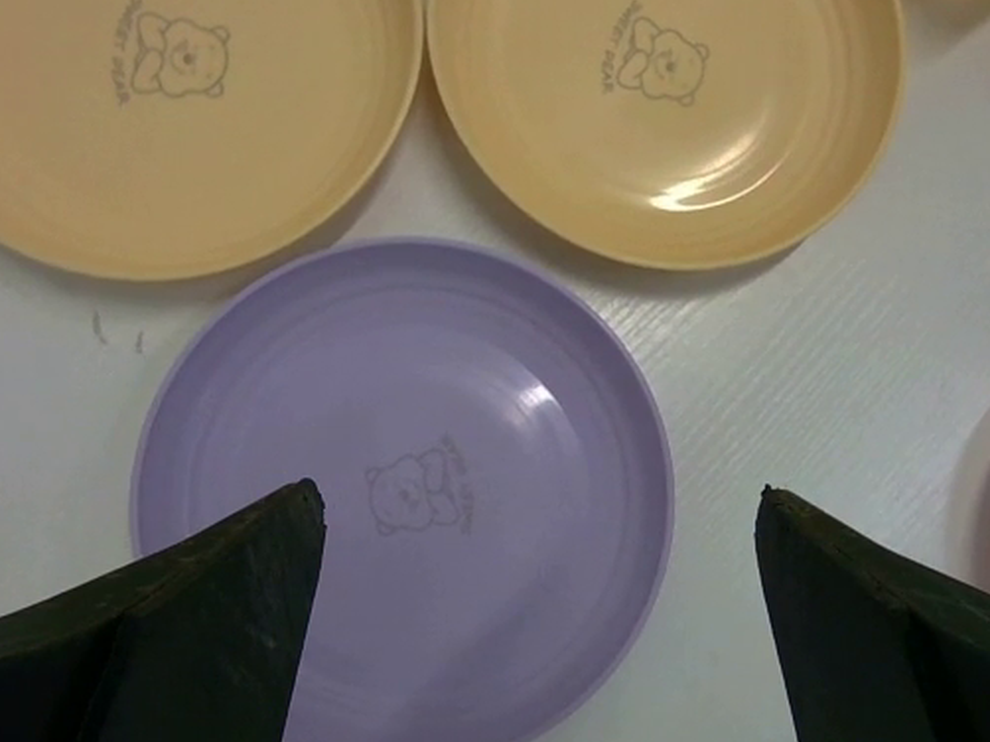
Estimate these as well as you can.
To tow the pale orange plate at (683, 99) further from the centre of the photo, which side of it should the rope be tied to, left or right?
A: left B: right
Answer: B
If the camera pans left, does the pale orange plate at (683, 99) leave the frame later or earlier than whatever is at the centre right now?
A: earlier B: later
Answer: A
